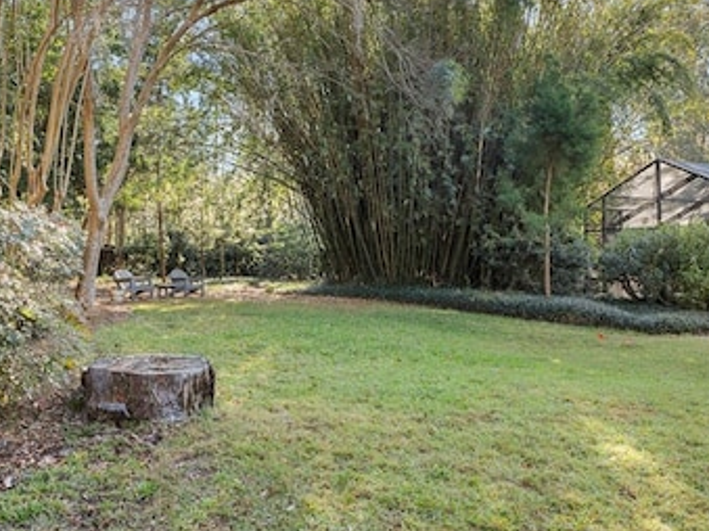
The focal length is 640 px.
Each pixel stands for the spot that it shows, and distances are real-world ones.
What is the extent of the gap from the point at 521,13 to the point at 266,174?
5.49 metres

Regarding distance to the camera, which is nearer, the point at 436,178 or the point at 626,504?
the point at 626,504

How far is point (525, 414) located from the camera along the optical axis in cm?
354

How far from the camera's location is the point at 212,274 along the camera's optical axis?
1542 cm

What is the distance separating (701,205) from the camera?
10.9m

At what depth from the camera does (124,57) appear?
1028 cm

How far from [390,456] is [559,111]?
20.7 feet

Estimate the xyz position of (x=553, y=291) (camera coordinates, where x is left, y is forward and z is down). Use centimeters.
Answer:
(-284, 912, 36)

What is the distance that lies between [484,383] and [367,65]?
6010mm

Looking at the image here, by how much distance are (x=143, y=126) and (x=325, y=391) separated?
936 cm

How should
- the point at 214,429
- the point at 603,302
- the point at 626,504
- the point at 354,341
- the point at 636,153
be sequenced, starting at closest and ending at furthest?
the point at 626,504 → the point at 214,429 → the point at 354,341 → the point at 603,302 → the point at 636,153

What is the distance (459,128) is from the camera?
920 cm

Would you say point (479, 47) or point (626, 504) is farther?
point (479, 47)

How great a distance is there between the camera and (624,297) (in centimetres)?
896

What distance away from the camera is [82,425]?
3.13 m

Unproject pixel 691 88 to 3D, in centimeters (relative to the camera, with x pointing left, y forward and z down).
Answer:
(-475, 888, -250)

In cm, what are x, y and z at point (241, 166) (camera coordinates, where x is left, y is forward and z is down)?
(215, 1237, -193)

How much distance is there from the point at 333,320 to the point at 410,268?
325cm

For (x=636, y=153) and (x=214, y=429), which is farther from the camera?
(x=636, y=153)

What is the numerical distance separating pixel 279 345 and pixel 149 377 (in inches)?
99.1

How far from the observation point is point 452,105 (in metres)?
8.25

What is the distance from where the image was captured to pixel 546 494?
2.48 m

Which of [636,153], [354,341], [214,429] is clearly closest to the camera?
[214,429]
